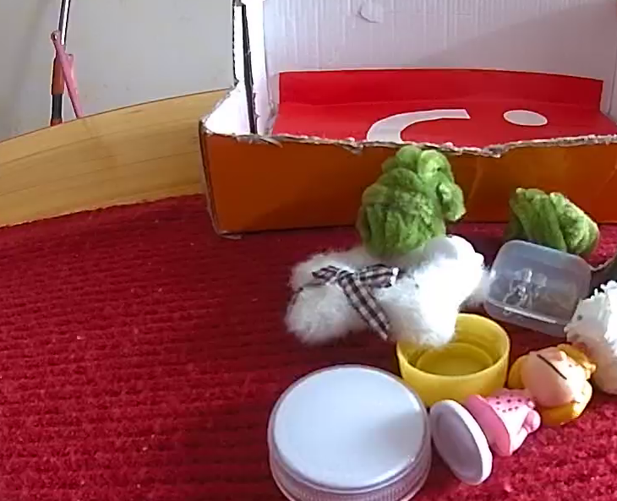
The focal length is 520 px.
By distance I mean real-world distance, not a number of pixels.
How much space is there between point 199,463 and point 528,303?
108 mm

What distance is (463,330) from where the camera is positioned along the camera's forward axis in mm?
139

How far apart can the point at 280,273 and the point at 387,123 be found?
188mm

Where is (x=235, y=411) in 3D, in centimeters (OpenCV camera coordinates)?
(-2.1, 4.3, 13.6)

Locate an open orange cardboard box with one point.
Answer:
(473, 186)

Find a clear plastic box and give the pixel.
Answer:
(537, 285)

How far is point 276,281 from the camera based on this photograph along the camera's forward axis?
189 mm

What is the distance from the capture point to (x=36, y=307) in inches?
7.62

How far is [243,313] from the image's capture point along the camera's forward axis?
0.568 ft

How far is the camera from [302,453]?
0.352 feet

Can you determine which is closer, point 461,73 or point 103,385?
point 103,385

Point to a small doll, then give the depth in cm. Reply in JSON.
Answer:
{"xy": [545, 384], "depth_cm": 11.5}

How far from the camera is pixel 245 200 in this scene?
210 mm

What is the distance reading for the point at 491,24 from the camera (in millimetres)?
361

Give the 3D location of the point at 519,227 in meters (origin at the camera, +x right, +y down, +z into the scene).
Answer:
(0.075, -0.010, 0.177)

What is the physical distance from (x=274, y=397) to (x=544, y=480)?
0.075 meters

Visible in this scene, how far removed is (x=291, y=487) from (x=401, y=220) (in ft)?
0.298

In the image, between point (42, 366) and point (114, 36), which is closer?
point (42, 366)

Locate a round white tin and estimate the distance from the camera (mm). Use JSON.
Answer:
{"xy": [351, 443], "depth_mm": 108}

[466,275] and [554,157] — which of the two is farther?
[554,157]

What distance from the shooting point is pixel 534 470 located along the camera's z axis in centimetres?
10.7

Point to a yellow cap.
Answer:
[454,363]
